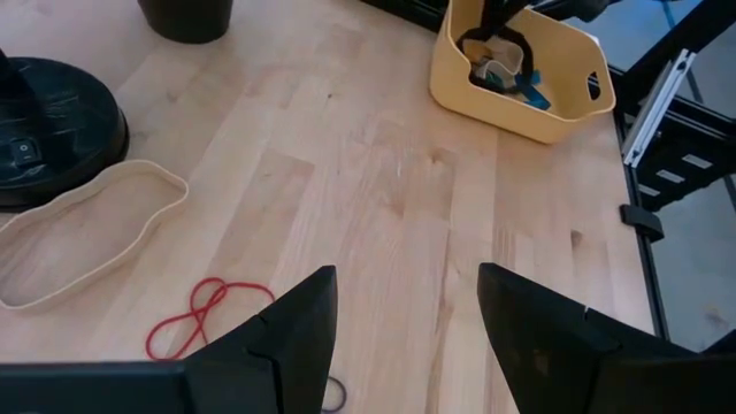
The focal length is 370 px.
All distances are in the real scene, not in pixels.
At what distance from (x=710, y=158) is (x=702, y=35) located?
0.220m

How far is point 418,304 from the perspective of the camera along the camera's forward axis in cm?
31.7

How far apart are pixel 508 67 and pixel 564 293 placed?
11.15 inches

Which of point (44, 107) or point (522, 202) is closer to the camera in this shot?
point (44, 107)

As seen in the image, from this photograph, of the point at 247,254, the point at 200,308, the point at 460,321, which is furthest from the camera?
the point at 460,321

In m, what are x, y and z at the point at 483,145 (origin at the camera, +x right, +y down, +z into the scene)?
(0.131, -0.076, 0.433)

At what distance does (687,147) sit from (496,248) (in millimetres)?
436

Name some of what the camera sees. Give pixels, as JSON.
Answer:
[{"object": "thin red band", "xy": [201, 316]}]

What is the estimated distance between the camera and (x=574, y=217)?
1.374 feet

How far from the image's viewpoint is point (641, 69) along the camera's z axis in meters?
0.508

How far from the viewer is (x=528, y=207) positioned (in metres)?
0.407

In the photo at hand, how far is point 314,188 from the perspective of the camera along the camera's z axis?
1.127 feet

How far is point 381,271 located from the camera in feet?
1.056

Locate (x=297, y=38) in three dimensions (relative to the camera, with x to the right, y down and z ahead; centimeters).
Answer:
(-8.6, -20.1, 43.3)

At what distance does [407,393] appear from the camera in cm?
28.0

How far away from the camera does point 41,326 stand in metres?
0.237

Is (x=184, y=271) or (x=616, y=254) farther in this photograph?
(x=616, y=254)

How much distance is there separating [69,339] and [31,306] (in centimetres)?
3.1
